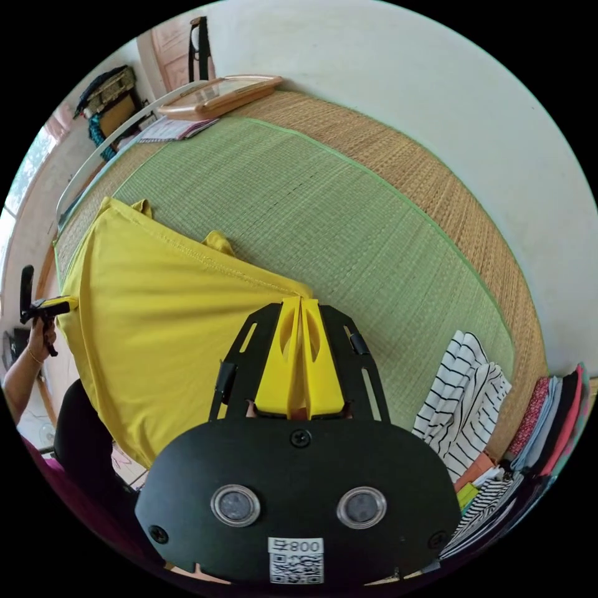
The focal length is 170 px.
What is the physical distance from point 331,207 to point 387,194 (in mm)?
125

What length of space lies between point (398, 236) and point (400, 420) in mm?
304

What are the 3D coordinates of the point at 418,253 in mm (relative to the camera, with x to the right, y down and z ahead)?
(205, -86, 258)

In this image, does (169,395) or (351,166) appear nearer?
(169,395)

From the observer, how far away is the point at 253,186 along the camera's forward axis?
262mm

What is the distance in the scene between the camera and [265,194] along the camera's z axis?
0.26 meters

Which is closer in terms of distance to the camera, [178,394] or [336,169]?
[178,394]

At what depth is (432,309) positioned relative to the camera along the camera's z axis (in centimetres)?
24.6

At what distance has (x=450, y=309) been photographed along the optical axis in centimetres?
24.8

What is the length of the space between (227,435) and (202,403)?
0.22 meters

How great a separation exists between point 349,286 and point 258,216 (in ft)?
0.58

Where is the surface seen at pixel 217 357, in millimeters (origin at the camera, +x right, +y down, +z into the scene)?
(-111, 72, 210)

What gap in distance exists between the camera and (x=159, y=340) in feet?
0.68

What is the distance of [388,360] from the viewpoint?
0.759 ft

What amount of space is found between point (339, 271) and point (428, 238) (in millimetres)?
197

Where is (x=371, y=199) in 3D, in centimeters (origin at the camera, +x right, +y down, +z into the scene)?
(12.5, -18.5, 26.7)

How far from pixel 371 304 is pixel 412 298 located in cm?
7.6

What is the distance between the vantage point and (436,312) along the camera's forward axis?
246 mm

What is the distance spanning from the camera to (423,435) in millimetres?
190

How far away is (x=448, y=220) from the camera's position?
27.4 centimetres
